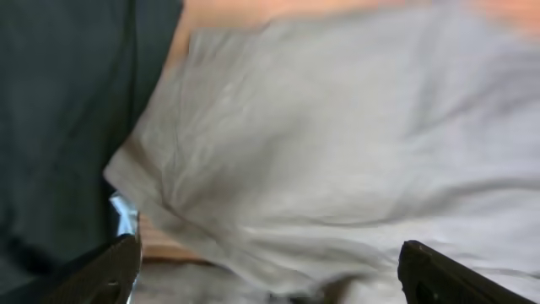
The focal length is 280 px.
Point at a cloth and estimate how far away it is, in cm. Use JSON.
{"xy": [332, 142], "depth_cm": 27.2}
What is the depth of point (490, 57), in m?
0.280
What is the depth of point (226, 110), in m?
0.258
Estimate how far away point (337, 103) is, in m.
0.268
